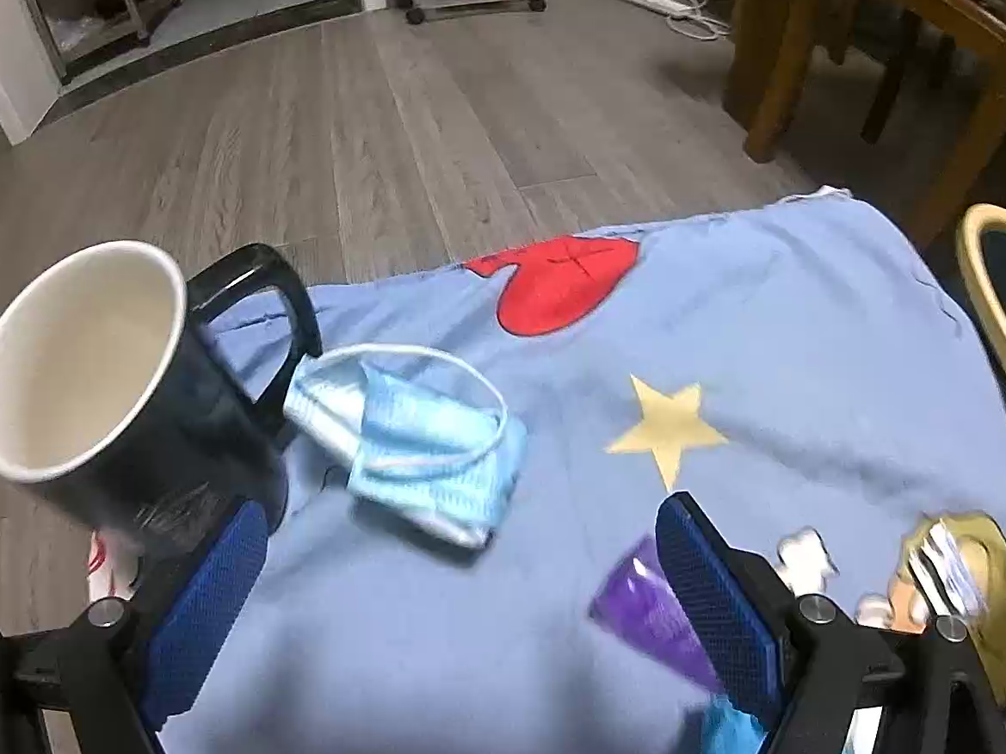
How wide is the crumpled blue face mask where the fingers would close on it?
8.6 centimetres wide.
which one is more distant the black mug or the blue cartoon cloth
It's the blue cartoon cloth.
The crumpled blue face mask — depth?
Somewhere near 17.6 centimetres.
